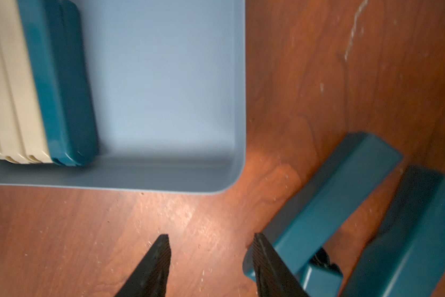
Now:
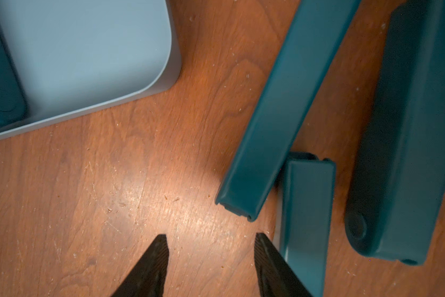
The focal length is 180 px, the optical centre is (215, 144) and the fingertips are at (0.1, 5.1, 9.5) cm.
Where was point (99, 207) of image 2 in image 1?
[141, 239]
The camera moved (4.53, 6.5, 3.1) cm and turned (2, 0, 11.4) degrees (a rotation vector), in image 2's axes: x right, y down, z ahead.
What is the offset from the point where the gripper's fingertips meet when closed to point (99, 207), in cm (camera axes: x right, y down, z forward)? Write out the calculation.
In image 1: (141, 239)
Lens distortion: small
With the camera's turn undone = (141, 239) rotated by (-2, 0, -11.4) degrees = (161, 260)
Parallax in x = 161 - 99 = 62 px
Pixels from centre = 161 - 215 = -54 px
Depth = (focal length × move right - pixels from centre × move ahead) / parallax = (180 × 4.53 - (-54) × 3.1) / 62 = (815.4 - (-167.4)) / 62 = 982.8 / 62 = 15.9 cm
Right of the camera ≈ -10.3 cm
Down from the camera ≈ 5.1 cm
Offset = (right, down, depth) - fingertips = (-10.3, 5.1, 15.9) - (0.1, 5.1, 9.5) = (-10.4, 0.0, 6.4) cm
If I closed now, would that point be between the fingertips? no
